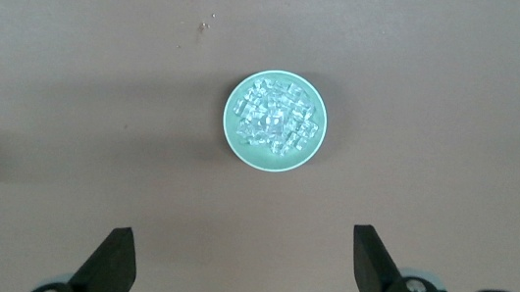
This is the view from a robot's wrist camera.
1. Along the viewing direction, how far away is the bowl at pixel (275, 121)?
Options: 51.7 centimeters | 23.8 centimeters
51.7 centimeters
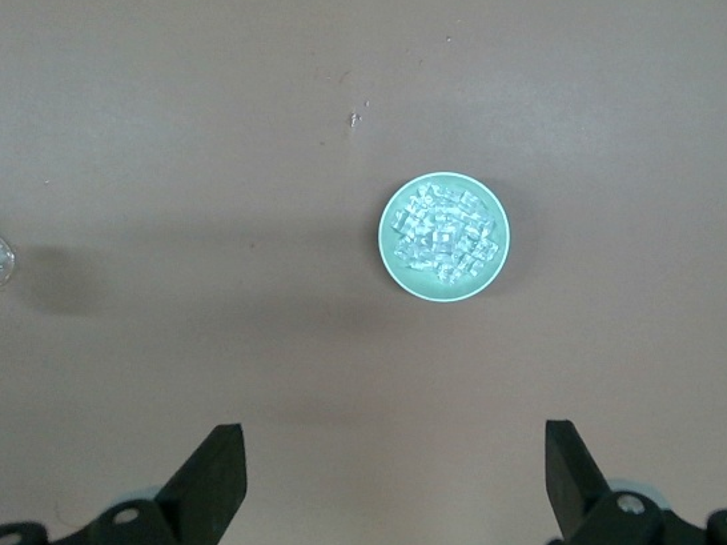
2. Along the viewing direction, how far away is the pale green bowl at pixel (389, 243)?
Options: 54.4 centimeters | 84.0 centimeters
54.4 centimeters
